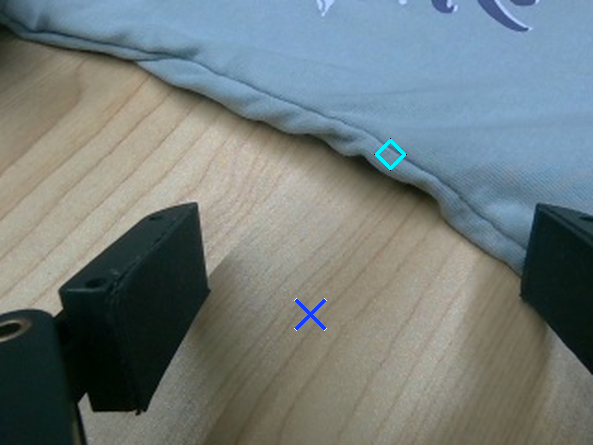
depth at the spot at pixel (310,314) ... 10.0 cm
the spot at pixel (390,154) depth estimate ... 11.1 cm
